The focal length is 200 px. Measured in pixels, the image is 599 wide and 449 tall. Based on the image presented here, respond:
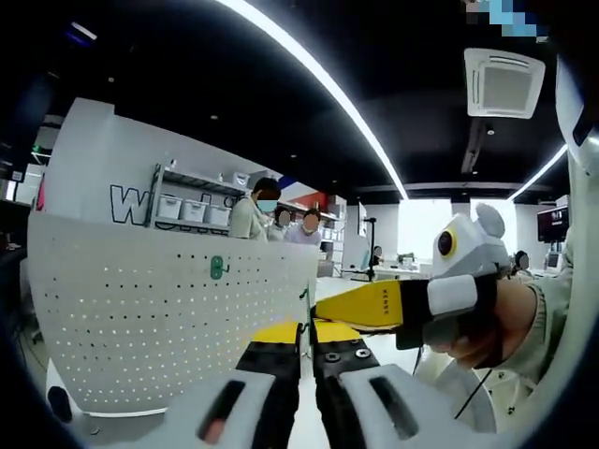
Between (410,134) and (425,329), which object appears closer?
(425,329)

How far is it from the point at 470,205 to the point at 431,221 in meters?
1.445

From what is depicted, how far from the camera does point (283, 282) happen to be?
48.3 centimetres

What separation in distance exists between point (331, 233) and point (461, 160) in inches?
136.02

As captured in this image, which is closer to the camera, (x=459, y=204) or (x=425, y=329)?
(x=425, y=329)

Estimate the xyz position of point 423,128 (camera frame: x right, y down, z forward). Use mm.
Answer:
(1886, -1564, 2385)

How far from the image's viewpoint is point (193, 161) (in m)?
2.537

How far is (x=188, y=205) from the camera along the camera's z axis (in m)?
2.008

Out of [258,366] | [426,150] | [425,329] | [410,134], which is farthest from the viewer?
[426,150]

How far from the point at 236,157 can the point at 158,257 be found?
11.067 feet

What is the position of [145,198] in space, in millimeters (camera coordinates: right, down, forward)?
(-2058, -393, 1973)

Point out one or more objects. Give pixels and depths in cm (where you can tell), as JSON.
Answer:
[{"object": "tabletop", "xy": [335, 284]}, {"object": "white perforated mounting plate", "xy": [159, 318], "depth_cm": 23.6}, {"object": "green hook", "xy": [307, 301]}]

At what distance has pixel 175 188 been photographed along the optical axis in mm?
2339

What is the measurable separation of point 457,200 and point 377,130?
4037 mm

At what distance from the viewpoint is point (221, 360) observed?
0.323 m

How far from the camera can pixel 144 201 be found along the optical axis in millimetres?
1968

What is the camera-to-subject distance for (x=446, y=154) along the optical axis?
293.3 cm

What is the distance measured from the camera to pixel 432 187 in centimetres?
438.2
